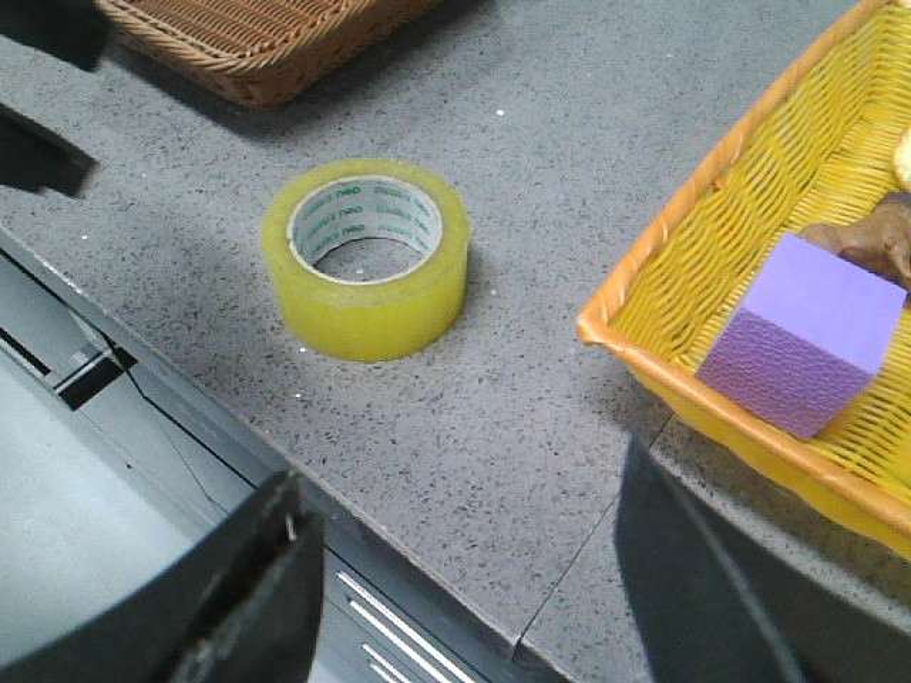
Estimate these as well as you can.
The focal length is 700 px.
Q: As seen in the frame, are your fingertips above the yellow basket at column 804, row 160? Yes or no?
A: No.
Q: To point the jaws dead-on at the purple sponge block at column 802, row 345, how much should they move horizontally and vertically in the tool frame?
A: The gripper should go 5.7 in right and 1.7 in down.
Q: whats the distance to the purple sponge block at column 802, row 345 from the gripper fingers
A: That's about 9.4 in.
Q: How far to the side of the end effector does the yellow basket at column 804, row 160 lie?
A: Roughly 8.6 in right.
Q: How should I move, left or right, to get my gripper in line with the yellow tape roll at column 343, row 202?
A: Left, as far as I can tell.
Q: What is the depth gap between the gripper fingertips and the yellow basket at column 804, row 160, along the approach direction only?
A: The yellow basket at column 804, row 160: 14.1 in.
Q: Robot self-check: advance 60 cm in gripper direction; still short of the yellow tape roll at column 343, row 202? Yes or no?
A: no
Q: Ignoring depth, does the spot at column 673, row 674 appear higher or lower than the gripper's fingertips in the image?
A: In the image, the spot at column 673, row 674 appears lower than the gripper's fingertips.
